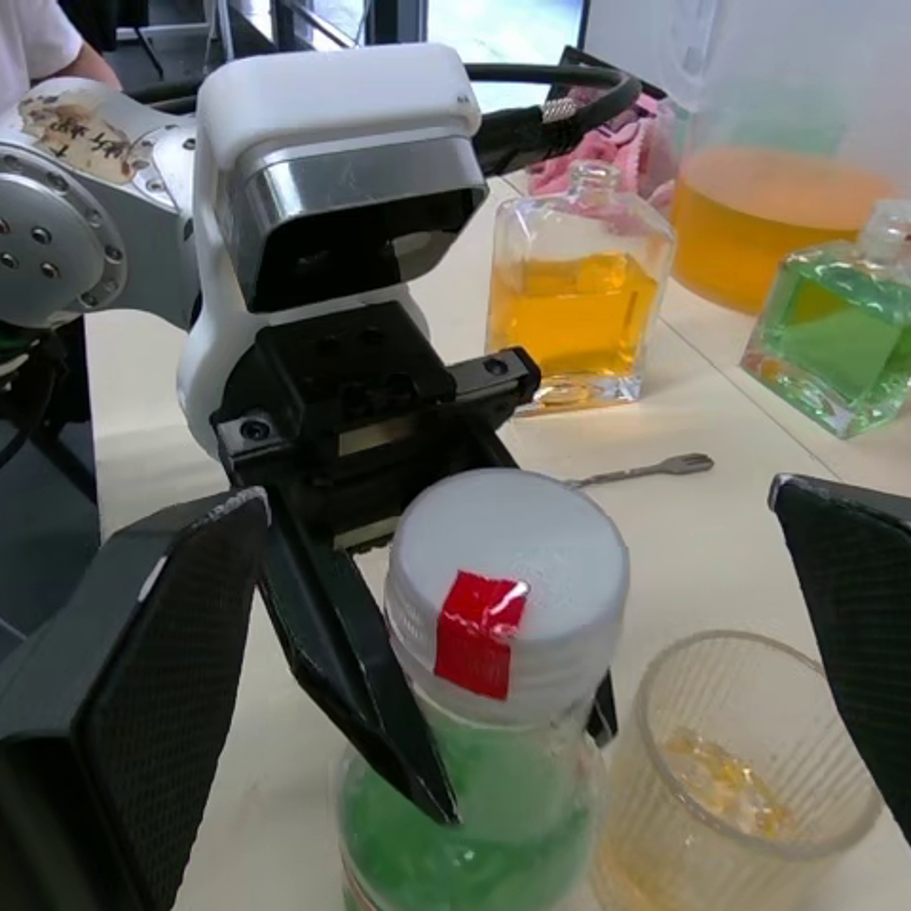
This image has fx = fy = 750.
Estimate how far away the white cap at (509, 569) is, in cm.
13.0
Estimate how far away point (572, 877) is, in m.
0.162
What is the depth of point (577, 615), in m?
0.112
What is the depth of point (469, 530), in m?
0.124
